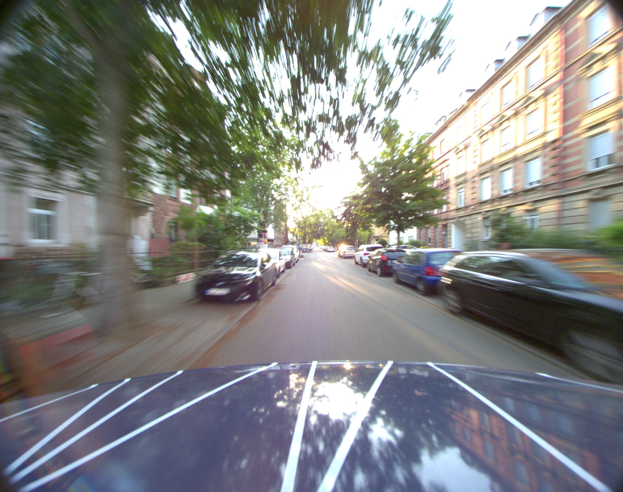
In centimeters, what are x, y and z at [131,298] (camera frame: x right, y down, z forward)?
(-318, 93, 400)

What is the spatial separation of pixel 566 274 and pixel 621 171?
13.8 metres

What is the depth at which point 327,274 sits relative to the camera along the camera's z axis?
13515 mm

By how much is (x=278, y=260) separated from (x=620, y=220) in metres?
17.4

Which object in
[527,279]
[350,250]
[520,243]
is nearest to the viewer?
[527,279]

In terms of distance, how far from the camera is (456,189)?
24.5 m

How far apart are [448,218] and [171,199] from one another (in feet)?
91.7

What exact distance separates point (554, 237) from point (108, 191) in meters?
13.6

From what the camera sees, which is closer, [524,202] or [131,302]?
[131,302]

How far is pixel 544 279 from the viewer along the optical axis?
3.95m

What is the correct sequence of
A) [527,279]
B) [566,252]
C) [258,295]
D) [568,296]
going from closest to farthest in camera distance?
[527,279] < [568,296] < [258,295] < [566,252]

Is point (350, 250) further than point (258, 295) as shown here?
Yes

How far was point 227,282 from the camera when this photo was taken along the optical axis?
5.78 metres

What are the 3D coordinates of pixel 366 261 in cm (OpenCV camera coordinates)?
(388, 110, 1565)

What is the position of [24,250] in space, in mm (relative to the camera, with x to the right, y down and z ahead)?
(-11184, 197, 8910)

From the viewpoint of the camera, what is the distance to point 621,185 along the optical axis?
10.9 metres

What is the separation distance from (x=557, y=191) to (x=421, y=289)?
1494 centimetres

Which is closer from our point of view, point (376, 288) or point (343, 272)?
point (376, 288)

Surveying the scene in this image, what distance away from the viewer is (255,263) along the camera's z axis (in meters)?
8.32

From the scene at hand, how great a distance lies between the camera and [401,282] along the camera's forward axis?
8.27m

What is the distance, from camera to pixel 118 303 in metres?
3.70

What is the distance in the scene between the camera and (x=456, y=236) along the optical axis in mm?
25343

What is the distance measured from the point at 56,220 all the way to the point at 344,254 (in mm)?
23256
